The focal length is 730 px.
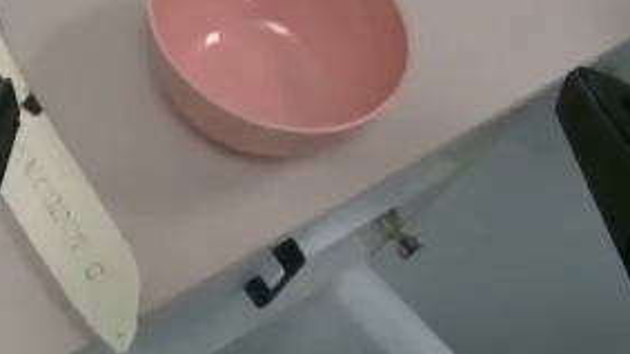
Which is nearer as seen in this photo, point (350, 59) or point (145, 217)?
point (145, 217)

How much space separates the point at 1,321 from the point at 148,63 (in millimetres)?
173

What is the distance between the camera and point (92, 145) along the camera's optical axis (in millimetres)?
396

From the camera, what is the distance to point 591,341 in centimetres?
100.4

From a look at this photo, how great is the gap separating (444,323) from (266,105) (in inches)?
32.35

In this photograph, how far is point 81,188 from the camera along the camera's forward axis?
1.227 ft

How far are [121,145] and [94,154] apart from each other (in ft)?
0.053

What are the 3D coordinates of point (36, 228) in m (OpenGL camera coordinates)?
(-0.140, -0.026, -0.356)

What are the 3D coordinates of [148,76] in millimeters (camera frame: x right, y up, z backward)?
(-101, 59, -429)

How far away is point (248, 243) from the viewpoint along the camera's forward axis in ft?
1.312

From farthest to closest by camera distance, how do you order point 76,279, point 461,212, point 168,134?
point 461,212 → point 168,134 → point 76,279

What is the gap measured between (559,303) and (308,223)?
673 mm

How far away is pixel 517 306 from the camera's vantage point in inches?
41.42

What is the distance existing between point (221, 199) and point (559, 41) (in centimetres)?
30.4

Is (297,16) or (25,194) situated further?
(297,16)

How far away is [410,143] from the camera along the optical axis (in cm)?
47.1

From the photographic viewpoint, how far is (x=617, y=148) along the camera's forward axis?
11.8 centimetres

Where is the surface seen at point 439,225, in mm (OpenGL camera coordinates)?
(170, -68, -1063)

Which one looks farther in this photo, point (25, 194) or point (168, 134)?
point (168, 134)

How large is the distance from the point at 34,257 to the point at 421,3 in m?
0.327

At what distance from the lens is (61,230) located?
35.9 cm

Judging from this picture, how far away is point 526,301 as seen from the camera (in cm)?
103.6

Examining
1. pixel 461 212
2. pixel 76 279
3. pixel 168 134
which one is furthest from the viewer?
pixel 461 212
